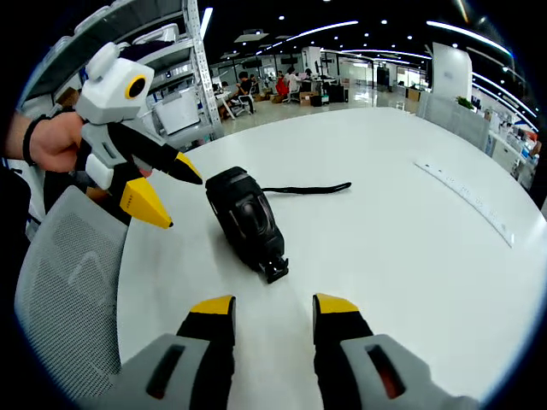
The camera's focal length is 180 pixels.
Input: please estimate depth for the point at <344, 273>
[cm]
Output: 16.3
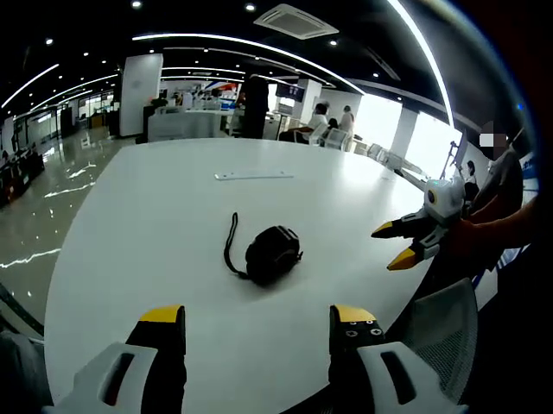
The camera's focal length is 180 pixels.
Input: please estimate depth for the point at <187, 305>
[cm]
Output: 22.7
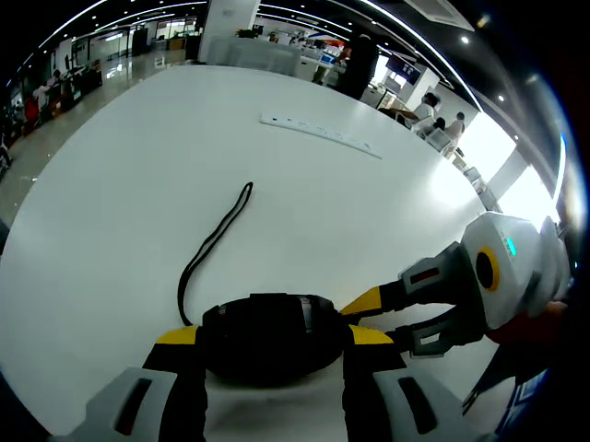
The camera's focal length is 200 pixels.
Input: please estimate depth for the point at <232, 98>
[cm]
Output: 37.1
